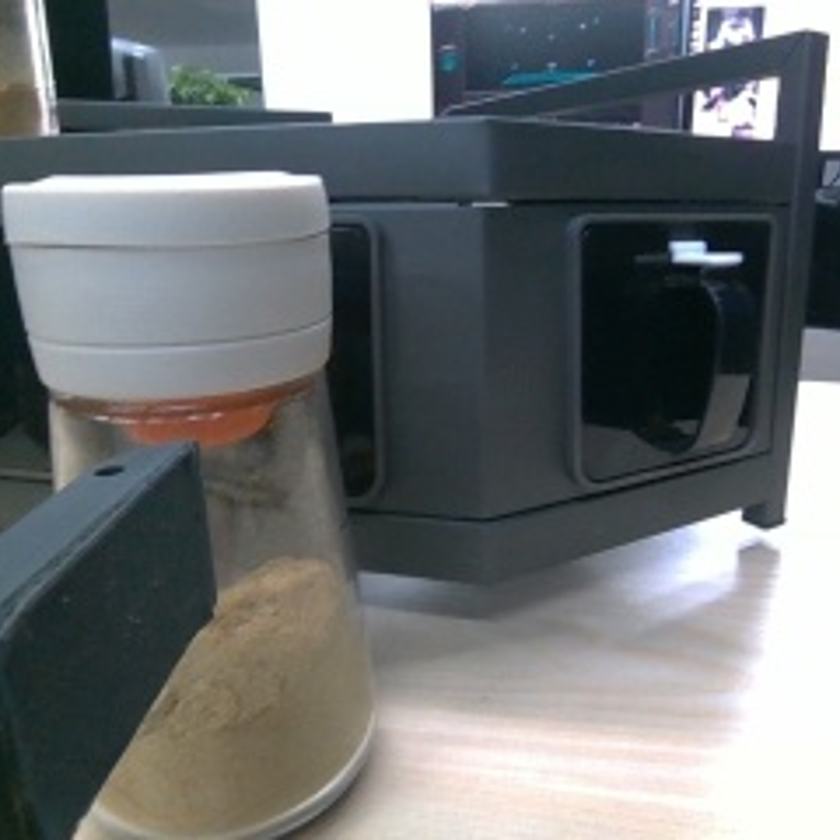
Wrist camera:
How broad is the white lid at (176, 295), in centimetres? My estimate is 3.7cm.
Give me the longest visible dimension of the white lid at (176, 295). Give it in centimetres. My estimate is 5.4cm.
